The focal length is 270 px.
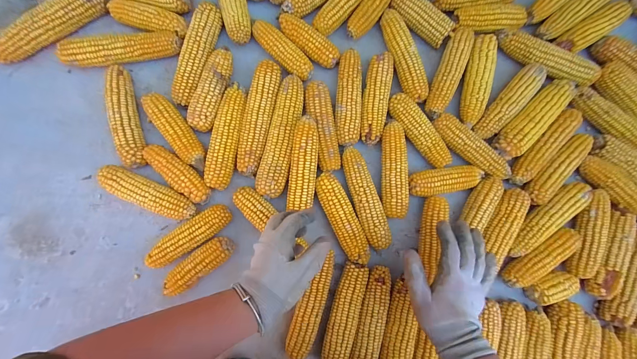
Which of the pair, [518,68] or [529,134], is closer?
[529,134]

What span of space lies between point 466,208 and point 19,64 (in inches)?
32.80

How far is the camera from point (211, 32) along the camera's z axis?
1.563 feet

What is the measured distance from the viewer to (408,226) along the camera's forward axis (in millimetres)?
496

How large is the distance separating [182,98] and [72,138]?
0.214 metres

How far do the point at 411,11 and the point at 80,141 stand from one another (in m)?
0.636

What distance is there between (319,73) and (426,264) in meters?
0.392

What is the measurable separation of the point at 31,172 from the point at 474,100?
2.592ft

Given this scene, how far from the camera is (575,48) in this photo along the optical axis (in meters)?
0.521

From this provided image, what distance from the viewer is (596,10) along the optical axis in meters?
0.522

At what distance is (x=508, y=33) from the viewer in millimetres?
513

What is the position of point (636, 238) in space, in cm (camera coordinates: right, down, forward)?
(55.9, 10.4, 48.2)

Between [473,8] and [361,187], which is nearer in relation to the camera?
[361,187]

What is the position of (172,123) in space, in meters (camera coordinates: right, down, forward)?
(-0.239, -0.092, 0.447)

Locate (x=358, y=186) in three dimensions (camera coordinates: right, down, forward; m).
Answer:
(0.067, 0.012, 0.457)

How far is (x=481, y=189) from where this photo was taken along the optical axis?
18.75 inches

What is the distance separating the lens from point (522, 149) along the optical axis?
475 mm

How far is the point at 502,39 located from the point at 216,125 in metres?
0.550

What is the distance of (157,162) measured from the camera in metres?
0.444

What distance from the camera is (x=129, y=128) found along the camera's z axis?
0.450 m

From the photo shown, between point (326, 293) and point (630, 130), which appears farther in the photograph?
point (630, 130)
